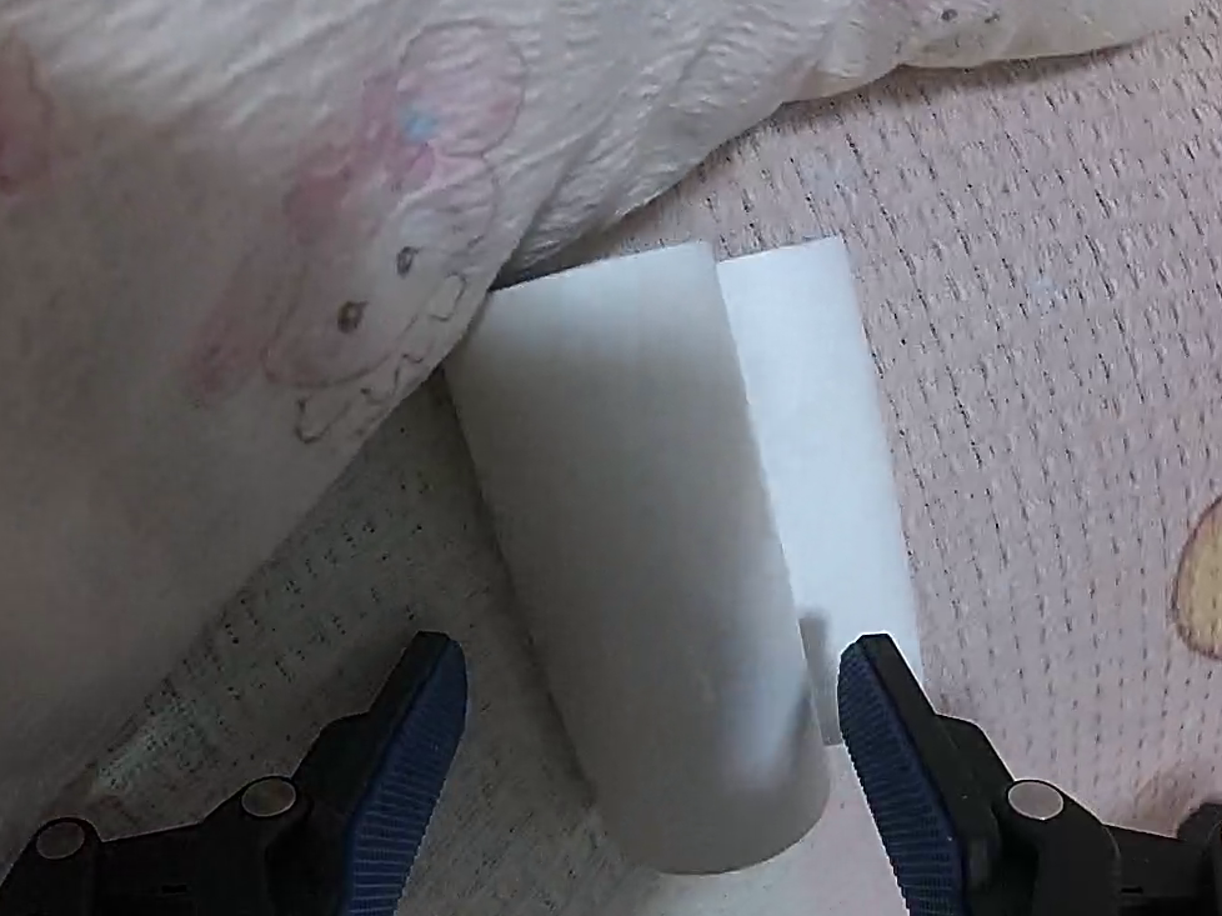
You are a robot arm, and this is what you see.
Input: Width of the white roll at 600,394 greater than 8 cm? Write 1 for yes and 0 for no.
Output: 0
